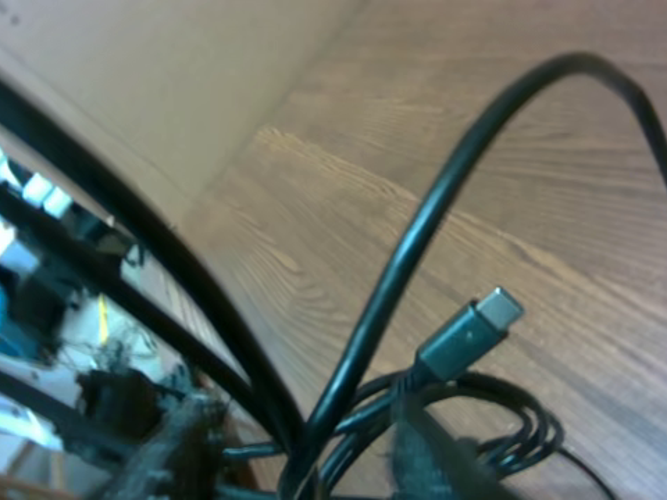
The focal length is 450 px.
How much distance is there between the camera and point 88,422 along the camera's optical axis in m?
0.392

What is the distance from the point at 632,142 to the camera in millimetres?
401

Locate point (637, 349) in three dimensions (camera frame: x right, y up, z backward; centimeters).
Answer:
(20.7, -6.8, -31.5)

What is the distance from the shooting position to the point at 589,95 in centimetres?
45.9

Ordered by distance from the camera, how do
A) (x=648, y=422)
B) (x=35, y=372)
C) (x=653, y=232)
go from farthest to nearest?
(x=35, y=372), (x=653, y=232), (x=648, y=422)

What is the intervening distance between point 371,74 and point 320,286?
42.1 cm

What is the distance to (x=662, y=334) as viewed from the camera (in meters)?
0.310

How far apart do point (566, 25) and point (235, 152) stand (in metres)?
0.657

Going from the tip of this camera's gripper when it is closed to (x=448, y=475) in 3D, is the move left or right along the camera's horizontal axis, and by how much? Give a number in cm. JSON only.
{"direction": "right", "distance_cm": 2.0}

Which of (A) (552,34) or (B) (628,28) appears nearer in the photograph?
(B) (628,28)

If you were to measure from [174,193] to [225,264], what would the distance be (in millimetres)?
297

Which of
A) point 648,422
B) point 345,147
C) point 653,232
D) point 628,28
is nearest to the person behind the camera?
point 648,422

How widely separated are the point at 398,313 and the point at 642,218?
0.221m

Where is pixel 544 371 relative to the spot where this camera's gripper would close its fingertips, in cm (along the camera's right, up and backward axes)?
(16.1, -5.7, -24.8)

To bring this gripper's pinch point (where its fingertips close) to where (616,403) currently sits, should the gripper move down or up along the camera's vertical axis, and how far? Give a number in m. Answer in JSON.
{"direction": "down", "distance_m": 0.067}

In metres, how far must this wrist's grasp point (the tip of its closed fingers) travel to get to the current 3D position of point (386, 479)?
0.319

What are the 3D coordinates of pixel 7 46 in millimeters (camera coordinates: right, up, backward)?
(-547, 342, -725)

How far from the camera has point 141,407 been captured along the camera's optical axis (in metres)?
0.424

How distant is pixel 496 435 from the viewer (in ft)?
1.114

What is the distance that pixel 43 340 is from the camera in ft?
10.078

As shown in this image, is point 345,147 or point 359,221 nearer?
point 359,221

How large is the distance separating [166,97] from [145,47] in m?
0.095

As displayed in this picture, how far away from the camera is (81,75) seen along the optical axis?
79.0 cm

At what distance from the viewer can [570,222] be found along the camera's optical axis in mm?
396

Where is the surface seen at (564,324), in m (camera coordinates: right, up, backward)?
(0.177, -0.057, -0.353)

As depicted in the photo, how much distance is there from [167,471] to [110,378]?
418 millimetres

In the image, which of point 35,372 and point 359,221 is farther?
point 359,221
